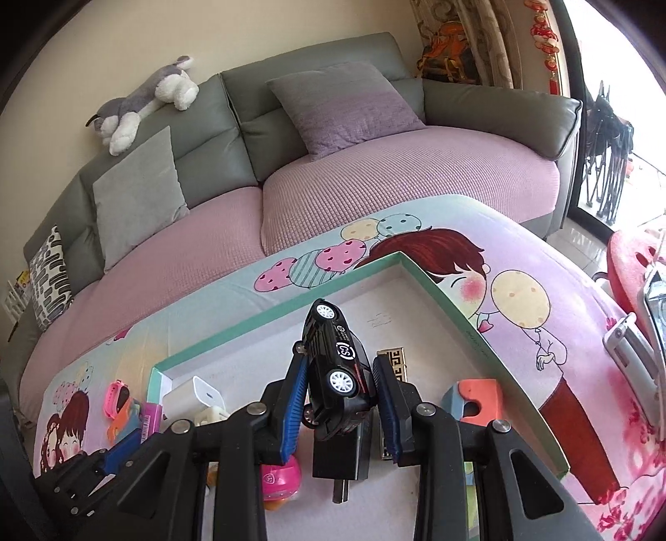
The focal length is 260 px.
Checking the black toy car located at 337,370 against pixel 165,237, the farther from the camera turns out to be pixel 165,237.
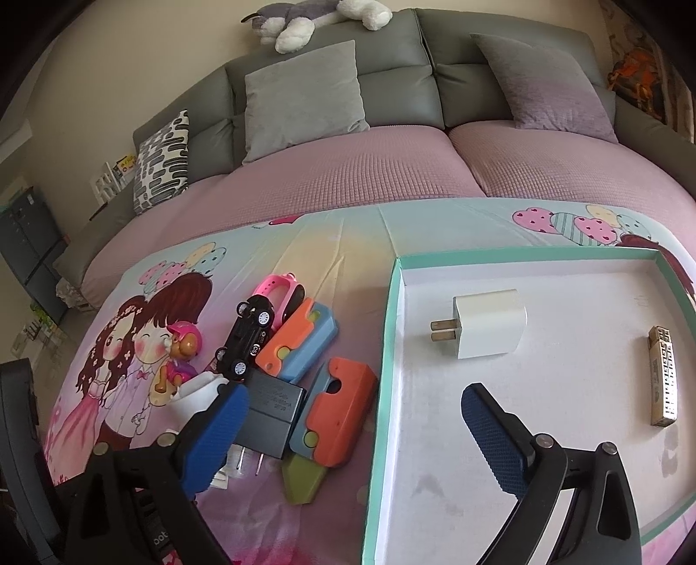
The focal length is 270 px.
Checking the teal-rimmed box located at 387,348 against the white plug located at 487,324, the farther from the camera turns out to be the teal-rimmed box.
